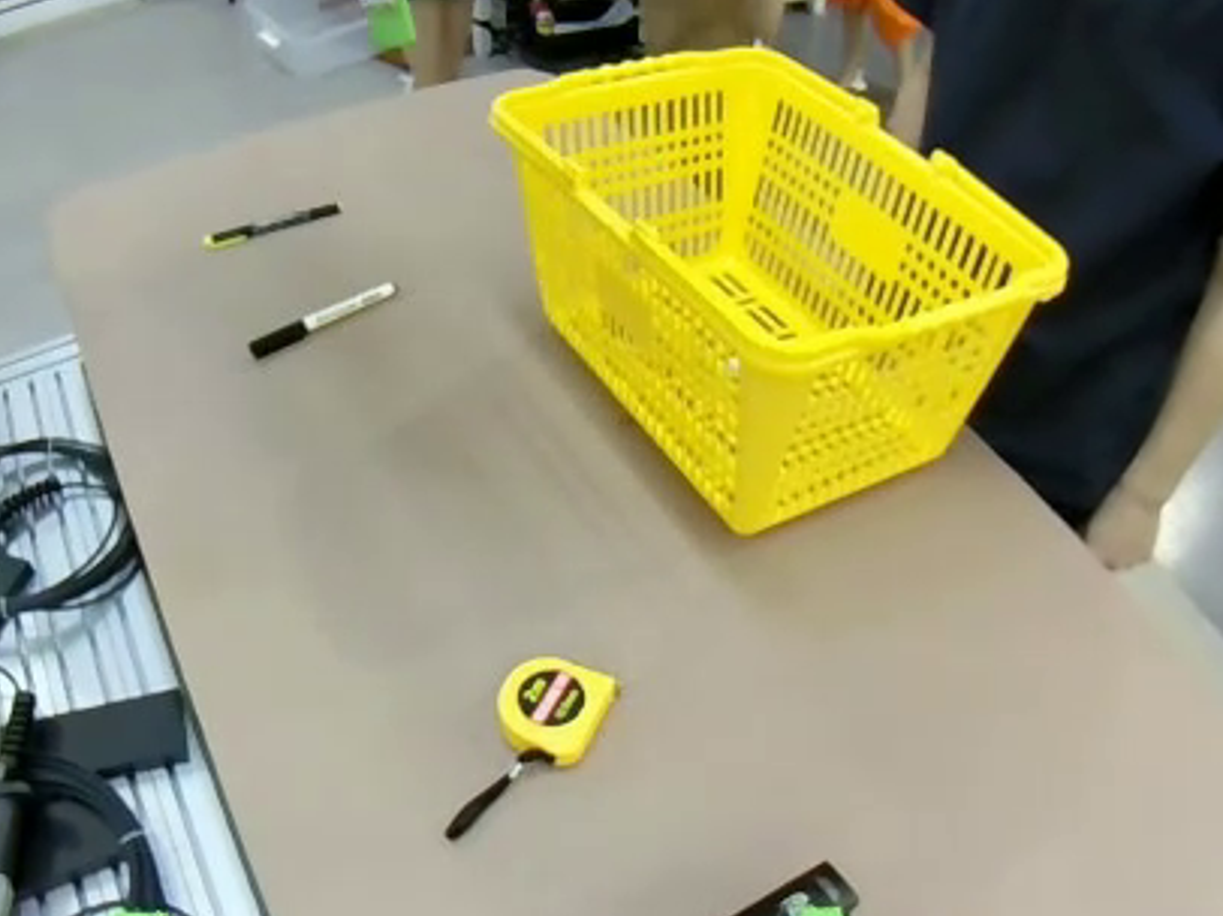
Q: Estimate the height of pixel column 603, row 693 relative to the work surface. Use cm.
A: Approx. 1.9 cm.
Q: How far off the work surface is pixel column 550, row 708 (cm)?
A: Approx. 2.0 cm.
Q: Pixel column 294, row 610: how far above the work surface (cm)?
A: Approx. 0.0 cm.
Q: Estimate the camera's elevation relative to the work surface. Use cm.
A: Approx. 53.6 cm.
